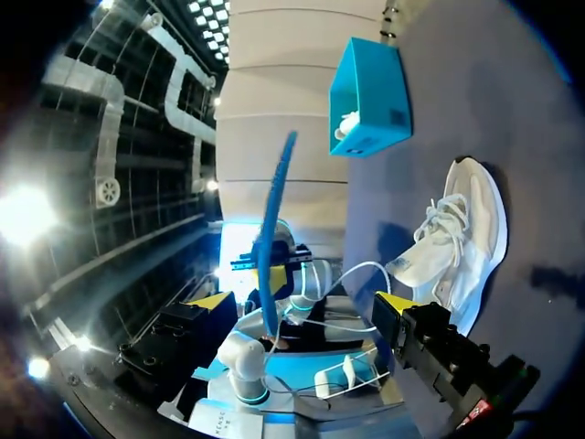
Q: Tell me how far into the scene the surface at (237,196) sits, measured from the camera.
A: Around 2004 mm.
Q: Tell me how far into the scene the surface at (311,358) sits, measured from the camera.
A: Around 2225 mm.
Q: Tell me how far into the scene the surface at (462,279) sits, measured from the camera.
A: Around 168 mm.
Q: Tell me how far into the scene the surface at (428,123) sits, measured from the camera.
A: Around 307 mm.
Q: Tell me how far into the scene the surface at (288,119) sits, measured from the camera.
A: Around 1659 mm.
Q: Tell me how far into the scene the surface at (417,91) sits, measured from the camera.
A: Around 314 mm.
